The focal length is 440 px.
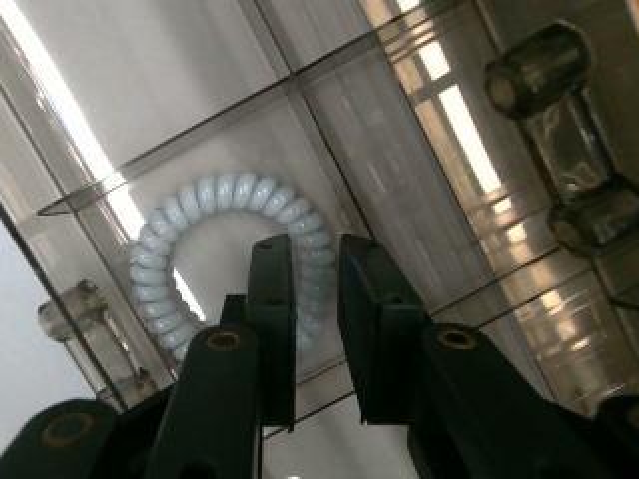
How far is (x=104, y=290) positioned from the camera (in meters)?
0.11

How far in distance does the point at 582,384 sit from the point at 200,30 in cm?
14.8

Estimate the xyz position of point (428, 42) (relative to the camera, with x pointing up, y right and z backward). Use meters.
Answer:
(0.051, 0.028, -0.116)

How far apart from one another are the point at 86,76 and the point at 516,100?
0.10 m

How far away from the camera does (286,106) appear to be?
11.5 centimetres

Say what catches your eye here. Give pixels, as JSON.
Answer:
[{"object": "white spiral hair tie", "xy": [226, 248]}]

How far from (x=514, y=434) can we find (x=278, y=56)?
0.10 meters

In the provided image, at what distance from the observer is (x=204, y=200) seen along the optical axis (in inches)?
3.74

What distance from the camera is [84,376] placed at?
0.11m

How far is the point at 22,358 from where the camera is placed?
11.1cm

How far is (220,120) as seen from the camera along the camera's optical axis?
0.11 m

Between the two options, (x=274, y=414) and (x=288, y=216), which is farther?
(x=288, y=216)

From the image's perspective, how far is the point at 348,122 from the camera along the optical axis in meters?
0.12

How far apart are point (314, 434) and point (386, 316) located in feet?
0.24

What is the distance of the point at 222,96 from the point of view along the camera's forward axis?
0.368ft

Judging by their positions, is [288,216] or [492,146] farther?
[492,146]

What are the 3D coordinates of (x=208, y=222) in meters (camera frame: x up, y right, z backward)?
(0.005, -0.030, -0.115)
